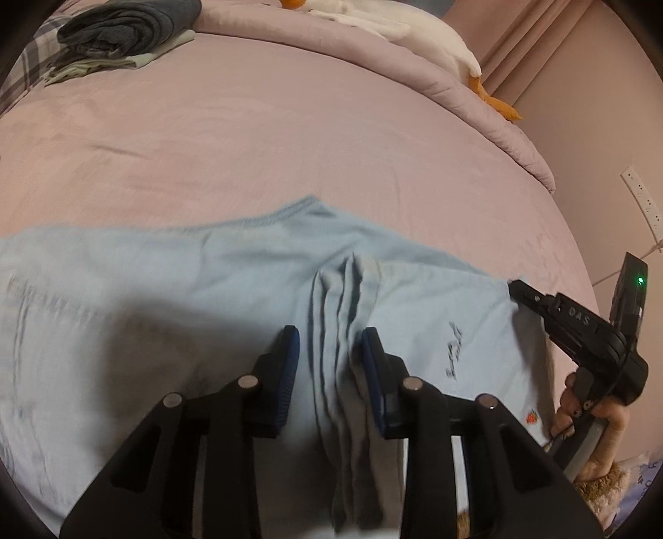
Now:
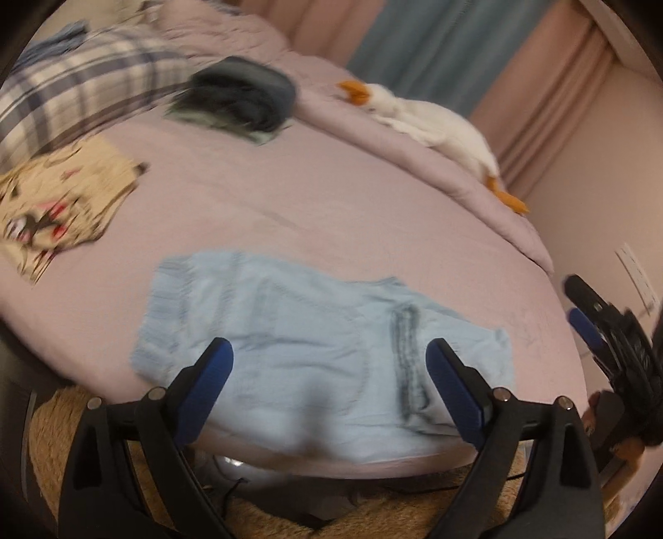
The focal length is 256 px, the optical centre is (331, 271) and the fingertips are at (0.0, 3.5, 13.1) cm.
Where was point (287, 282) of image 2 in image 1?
[42, 275]
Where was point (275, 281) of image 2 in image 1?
[20, 281]
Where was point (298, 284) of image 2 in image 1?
[64, 271]
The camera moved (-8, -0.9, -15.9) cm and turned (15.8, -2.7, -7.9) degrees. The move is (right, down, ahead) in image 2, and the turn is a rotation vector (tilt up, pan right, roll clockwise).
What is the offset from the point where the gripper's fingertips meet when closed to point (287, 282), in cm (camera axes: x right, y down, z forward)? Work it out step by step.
In image 1: (42, 275)
Lens distortion: too large to triangulate
Estimated depth ≈ 21.3 cm
Right of the camera = (x − centre x) × depth / focal length = (287 − 331) × 21.3 / 256 = -3.7 cm
Down from the camera = (y − centre y) × depth / focal length = (282 − 271) × 21.3 / 256 = 0.9 cm
From the fingertips = (right, down, depth) − fingertips = (-3.7, 0.9, 21.3) − (0.0, 3.5, 13.1) = (-3.7, -2.6, 8.2) cm
Between the fingers? no
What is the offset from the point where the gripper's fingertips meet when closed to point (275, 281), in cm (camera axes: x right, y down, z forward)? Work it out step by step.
In image 1: (20, 281)
Lens distortion: too large to triangulate
Estimated depth ≈ 20.6 cm
Right of the camera = (x − centre x) × depth / focal length = (275 − 331) × 20.6 / 256 = -4.5 cm
Down from the camera = (y − centre y) × depth / focal length = (281 − 271) × 20.6 / 256 = 0.8 cm
From the fingertips = (right, down, depth) − fingertips = (-4.5, 0.8, 20.6) − (0.0, 3.5, 13.1) = (-4.5, -2.7, 7.5) cm
Between the fingers? no
